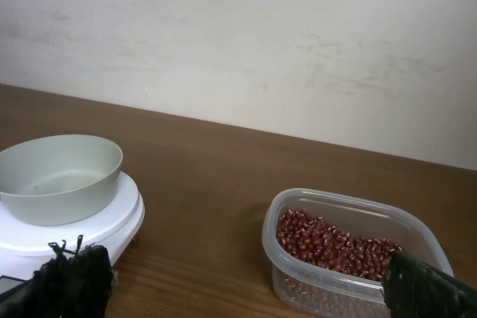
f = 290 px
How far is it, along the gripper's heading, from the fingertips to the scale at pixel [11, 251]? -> ~12.0 centimeters
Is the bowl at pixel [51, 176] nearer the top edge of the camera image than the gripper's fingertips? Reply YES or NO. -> YES
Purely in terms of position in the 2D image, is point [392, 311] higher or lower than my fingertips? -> lower
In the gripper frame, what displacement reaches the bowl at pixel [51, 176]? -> left: 23.4 centimeters, down: 8.5 centimeters and forward: 21.8 centimeters
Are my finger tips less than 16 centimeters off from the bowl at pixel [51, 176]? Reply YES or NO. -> NO
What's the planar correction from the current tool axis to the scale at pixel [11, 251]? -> left: 21.3 centimeters and down: 10.8 centimeters
